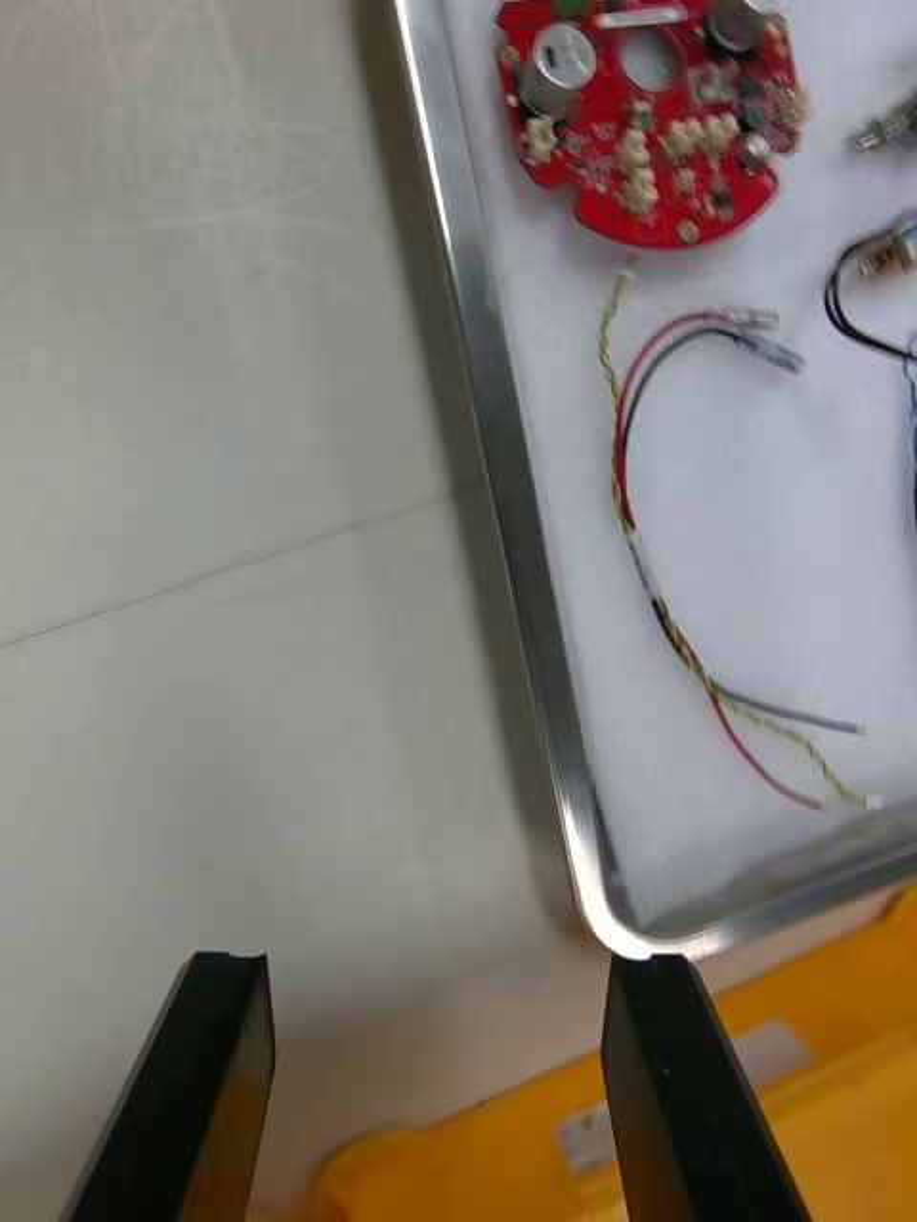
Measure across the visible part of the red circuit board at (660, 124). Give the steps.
Physical size: about 9.0 cm
Endpoints: (511, 124), (801, 124)
Size in the image = 801 - 511 = 290 px
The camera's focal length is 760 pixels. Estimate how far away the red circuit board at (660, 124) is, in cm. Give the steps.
Distance = focal length * physical size / size in the image = 760 * 9.0 / 290 = 23.6 cm
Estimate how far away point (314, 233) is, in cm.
21.5
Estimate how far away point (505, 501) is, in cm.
22.6
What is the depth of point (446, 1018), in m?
0.269
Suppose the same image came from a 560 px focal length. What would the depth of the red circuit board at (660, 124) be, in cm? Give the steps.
Distance = focal length * physical size / size in the image = 560 * 9.0 / 290 = 17.4 cm
